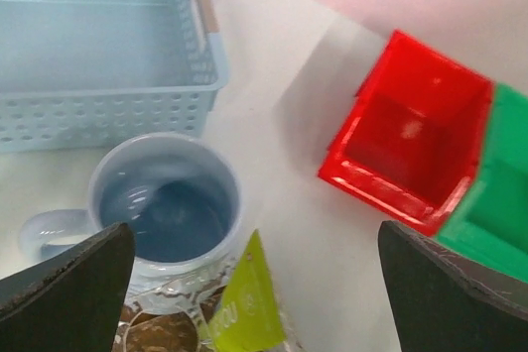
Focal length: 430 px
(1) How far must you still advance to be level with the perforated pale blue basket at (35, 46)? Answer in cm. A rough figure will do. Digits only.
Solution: 29
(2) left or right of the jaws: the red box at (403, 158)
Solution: right
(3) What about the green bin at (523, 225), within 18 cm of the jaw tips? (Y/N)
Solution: N.
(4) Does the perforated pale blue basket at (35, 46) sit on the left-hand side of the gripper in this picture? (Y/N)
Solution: Y.
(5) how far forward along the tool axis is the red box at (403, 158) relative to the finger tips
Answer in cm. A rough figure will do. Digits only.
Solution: 23
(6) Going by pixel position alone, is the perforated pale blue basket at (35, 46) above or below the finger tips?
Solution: Above.
